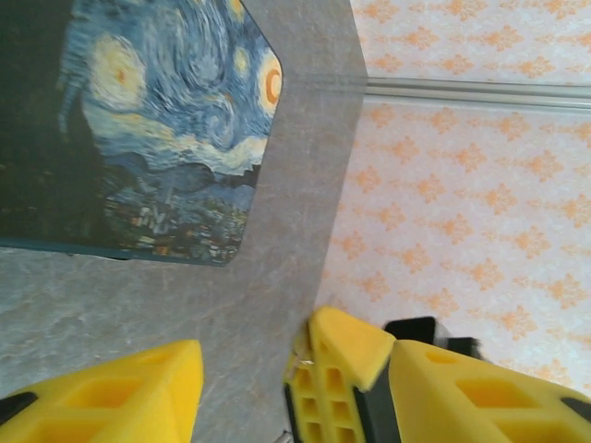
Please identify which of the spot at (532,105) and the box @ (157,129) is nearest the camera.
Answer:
the box @ (157,129)
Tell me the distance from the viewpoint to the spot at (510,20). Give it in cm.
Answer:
53.1 cm
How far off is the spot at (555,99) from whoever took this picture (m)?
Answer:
0.644 m
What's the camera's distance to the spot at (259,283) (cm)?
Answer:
43.7 cm
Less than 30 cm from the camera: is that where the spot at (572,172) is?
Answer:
no
